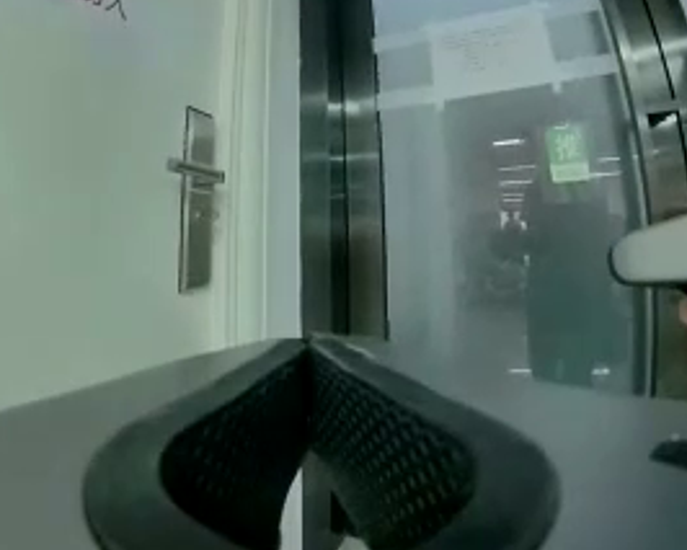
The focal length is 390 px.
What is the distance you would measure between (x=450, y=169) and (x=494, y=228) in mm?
186

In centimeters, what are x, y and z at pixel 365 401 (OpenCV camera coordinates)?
(0.5, 2.7, 8.6)

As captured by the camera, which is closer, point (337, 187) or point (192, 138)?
point (192, 138)

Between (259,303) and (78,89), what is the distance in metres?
0.524

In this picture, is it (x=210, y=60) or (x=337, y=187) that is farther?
(x=337, y=187)

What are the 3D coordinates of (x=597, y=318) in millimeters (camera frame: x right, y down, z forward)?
(592, 129, 881)

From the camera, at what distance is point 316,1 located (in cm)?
94.8

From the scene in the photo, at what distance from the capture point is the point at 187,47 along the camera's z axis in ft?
1.970

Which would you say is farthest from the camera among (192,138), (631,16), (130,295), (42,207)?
(631,16)

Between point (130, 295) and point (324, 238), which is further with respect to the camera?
point (324, 238)

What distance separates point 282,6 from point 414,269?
78.1 centimetres

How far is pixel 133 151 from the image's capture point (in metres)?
0.533

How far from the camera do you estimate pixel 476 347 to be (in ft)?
3.269

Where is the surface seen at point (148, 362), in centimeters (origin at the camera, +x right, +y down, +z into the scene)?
(-30.8, 15.5, 60.6)

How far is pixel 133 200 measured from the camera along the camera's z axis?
1.800ft

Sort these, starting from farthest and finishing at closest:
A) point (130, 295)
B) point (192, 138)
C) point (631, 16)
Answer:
point (631, 16), point (192, 138), point (130, 295)

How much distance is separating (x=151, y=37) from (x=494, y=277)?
36.14 inches

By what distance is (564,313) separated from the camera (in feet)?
2.982

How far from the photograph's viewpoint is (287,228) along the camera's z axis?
3.086 feet

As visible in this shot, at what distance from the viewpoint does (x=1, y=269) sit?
0.369 m

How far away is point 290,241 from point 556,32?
876 millimetres

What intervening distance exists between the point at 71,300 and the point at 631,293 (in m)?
1.095

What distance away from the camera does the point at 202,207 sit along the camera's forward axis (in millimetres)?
688
